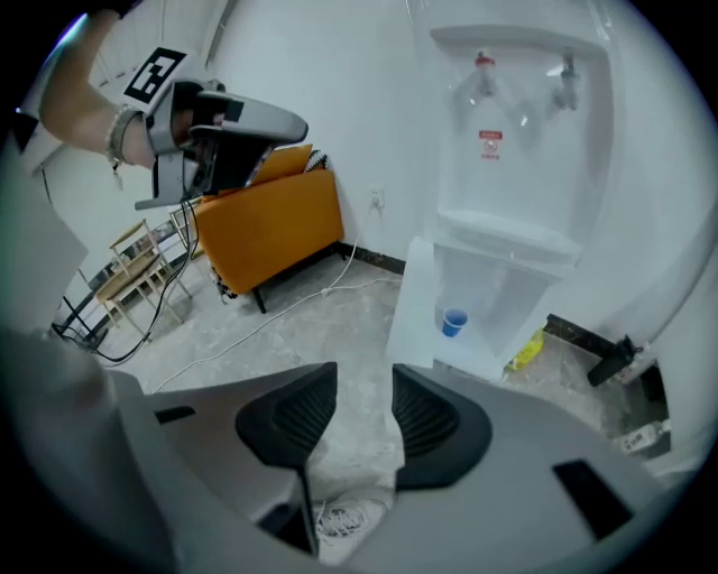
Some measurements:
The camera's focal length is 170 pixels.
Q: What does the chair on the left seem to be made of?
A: The chair seems to be made of light-coloured wood.
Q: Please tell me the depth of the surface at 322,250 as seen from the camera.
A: 1132 mm.
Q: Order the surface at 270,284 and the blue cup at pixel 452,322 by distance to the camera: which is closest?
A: The blue cup at pixel 452,322.
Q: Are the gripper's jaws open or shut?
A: The gripper's jaws are open, with a gap between them.
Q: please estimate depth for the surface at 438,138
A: 191 mm.
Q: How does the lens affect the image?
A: The wide-angle lens bends the scene and leaves dark, rounded corners.
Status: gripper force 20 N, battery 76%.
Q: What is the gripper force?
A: The gripper force is 20 N.
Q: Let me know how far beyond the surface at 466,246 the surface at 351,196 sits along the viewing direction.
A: 548 mm.
